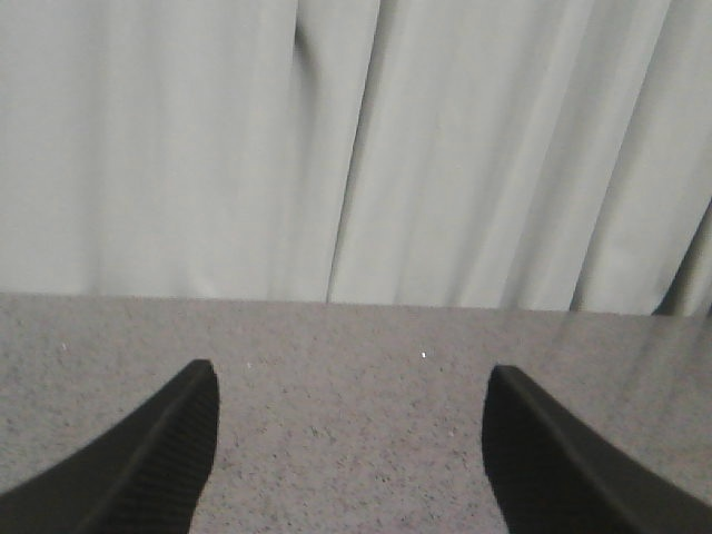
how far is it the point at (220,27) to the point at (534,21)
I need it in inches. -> 14 inches
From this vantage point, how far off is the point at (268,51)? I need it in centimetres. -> 51 centimetres
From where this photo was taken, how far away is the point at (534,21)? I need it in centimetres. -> 62 centimetres
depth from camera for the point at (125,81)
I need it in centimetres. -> 51 centimetres
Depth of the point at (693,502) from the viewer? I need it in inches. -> 3 inches
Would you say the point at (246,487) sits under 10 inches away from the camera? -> No
